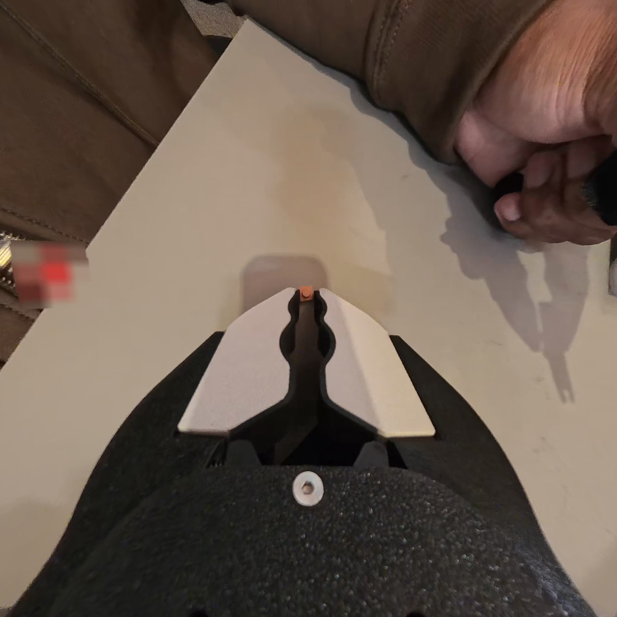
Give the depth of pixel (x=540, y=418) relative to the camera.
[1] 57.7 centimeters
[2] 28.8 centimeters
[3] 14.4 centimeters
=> [3]
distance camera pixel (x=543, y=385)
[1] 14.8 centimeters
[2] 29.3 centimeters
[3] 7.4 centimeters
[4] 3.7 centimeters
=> [1]
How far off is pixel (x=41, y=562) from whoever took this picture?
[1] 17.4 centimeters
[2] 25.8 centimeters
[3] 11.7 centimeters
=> [3]
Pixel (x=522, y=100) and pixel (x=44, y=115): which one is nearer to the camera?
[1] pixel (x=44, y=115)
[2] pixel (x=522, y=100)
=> [2]
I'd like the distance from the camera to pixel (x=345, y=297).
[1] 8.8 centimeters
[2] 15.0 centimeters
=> [2]
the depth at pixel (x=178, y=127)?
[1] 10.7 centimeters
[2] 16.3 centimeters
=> [2]
